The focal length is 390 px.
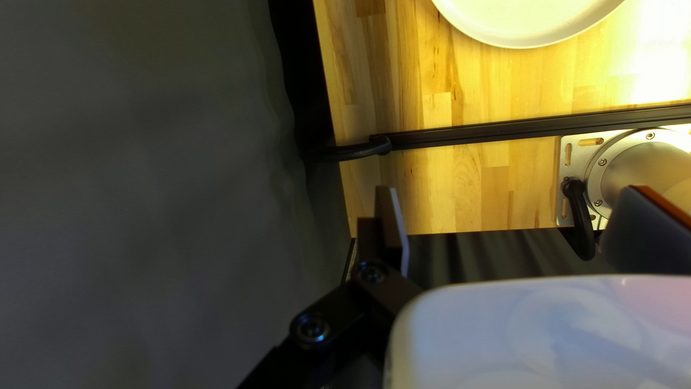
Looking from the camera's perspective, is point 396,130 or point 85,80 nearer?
point 85,80

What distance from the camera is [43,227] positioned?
23.6cm

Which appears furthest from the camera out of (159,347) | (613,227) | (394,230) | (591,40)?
(591,40)

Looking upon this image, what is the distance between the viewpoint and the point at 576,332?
6.7cm

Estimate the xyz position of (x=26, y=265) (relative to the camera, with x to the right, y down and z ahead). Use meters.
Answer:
(-0.188, 0.037, 0.225)

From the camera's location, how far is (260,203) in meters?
0.50

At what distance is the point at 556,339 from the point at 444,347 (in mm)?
19

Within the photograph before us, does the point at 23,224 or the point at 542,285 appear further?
the point at 23,224

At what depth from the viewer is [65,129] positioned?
25.4cm

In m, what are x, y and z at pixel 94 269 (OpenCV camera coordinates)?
(-0.175, 0.046, 0.266)

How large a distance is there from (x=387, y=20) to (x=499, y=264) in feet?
1.23

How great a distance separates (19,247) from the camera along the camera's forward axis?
0.22 metres

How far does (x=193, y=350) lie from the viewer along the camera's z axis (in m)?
0.35

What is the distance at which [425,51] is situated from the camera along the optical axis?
457 millimetres

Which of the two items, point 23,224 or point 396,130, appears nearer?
point 23,224

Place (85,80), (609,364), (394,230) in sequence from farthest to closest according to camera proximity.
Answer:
1. (85,80)
2. (394,230)
3. (609,364)

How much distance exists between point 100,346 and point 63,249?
74 millimetres

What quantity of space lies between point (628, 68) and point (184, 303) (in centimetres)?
53.5

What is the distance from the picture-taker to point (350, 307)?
9.9cm

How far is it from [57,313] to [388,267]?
0.24m

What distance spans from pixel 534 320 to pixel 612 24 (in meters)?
0.48

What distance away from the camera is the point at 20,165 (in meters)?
0.23

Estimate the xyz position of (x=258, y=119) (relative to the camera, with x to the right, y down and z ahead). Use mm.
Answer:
(-118, -113, 513)
